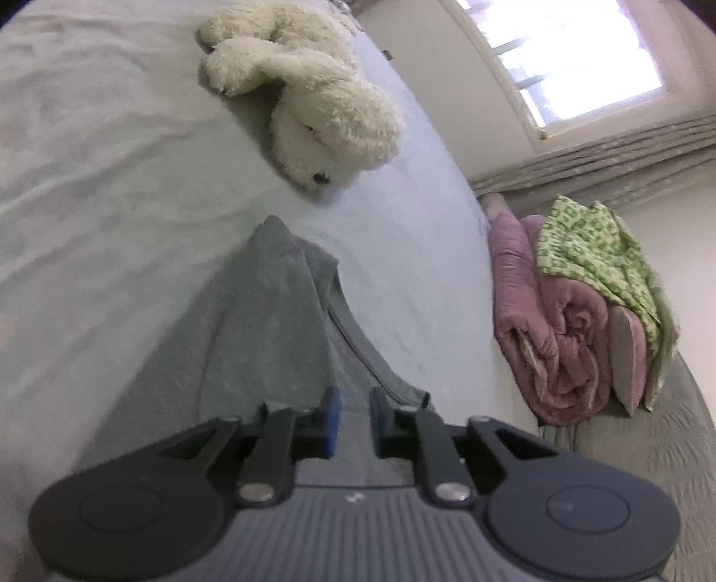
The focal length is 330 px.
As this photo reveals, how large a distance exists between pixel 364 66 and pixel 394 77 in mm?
302

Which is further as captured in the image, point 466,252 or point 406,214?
point 466,252

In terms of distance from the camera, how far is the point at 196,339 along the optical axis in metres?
0.17

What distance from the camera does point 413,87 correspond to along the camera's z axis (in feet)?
5.72

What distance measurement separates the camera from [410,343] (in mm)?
389

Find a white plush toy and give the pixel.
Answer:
(313, 103)

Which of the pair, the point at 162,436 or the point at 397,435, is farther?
the point at 162,436

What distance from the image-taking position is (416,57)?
161.2 cm

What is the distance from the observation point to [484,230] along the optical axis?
1.13 m

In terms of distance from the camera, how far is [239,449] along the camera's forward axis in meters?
0.09

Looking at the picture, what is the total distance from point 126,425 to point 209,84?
0.29m

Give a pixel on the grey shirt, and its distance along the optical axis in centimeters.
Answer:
(269, 322), 21.3 centimeters

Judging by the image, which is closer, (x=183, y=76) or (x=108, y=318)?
(x=108, y=318)

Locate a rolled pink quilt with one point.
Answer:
(555, 331)

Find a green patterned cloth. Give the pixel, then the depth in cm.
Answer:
[595,250], 78.7 cm

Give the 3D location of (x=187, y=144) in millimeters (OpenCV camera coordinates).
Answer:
(-123, -130, 206)

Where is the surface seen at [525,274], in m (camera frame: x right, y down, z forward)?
(0.470, -0.122, 0.829)

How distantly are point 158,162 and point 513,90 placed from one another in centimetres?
221.6

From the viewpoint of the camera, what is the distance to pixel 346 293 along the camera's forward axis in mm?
316

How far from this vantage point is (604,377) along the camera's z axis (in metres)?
0.78

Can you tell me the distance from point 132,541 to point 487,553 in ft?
0.20
